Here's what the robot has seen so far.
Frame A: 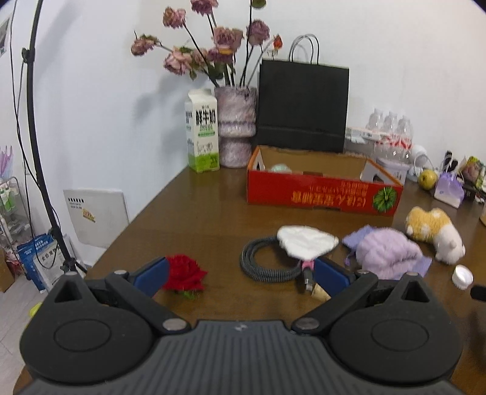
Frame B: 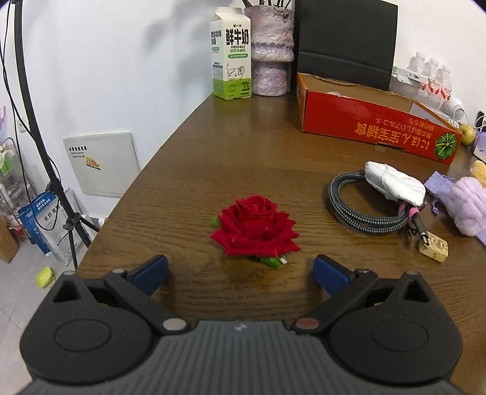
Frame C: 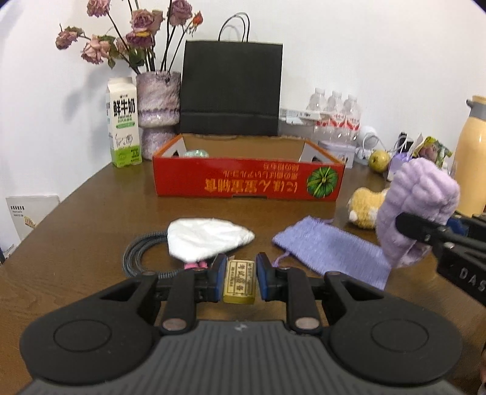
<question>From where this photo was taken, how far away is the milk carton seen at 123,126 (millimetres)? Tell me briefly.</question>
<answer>I'd say 496 millimeters.</answer>
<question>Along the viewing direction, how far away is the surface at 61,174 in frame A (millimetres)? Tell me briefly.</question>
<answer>Its depth is about 896 millimeters.</answer>
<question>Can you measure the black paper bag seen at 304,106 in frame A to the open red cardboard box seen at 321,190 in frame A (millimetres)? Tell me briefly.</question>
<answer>Roughly 298 millimeters in a straight line.</answer>
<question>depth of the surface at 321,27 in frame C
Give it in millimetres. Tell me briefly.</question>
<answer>Estimated at 546 millimeters.</answer>
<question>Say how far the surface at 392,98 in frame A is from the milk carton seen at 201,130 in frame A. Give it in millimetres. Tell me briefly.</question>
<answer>About 671 millimeters.</answer>
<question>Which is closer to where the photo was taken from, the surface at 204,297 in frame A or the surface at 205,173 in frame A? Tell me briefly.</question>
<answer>The surface at 204,297 in frame A, by the look of it.</answer>
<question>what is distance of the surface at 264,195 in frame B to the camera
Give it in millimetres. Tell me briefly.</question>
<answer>Its depth is about 223 millimeters.</answer>
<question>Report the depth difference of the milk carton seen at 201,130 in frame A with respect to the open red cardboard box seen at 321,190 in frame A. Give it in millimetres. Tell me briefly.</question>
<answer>The milk carton seen at 201,130 in frame A is 173 millimeters farther back.</answer>
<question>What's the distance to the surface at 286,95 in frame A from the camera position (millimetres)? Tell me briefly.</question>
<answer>Looks like 578 millimeters.</answer>
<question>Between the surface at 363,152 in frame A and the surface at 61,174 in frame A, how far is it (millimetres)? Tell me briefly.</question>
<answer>Roughly 1343 millimeters in a straight line.</answer>
